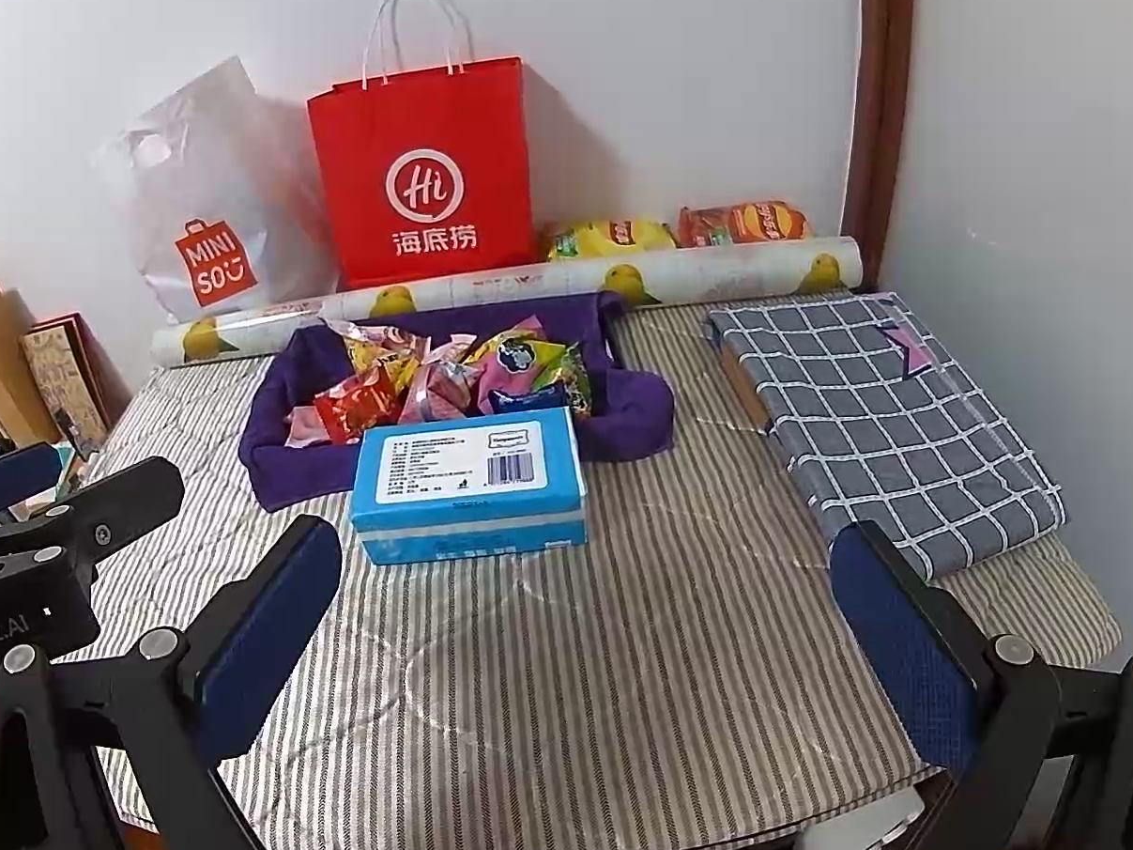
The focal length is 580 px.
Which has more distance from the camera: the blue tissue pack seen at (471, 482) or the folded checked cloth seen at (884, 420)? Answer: the folded checked cloth
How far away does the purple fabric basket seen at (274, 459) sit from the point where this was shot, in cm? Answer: Its depth is about 41.9 centimetres.
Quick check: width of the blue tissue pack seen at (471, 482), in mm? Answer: roughly 98 millimetres
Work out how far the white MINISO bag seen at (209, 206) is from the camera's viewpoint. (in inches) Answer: 20.4 inches.
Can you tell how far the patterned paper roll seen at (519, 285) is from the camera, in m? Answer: The patterned paper roll seen at (519, 285) sits about 0.608 metres away.
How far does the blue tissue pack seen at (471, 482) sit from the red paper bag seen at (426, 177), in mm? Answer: Best guess: 358 millimetres.
